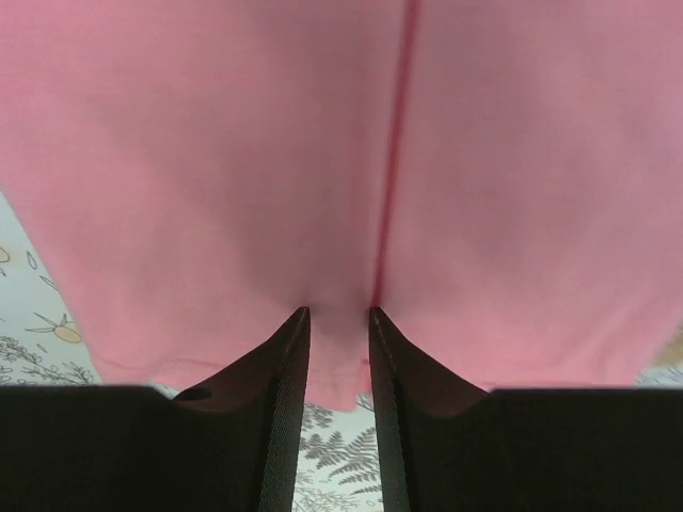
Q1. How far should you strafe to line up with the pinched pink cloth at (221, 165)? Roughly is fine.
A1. Left 34 millimeters

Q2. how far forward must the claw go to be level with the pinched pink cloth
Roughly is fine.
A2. Approx. 17 millimeters

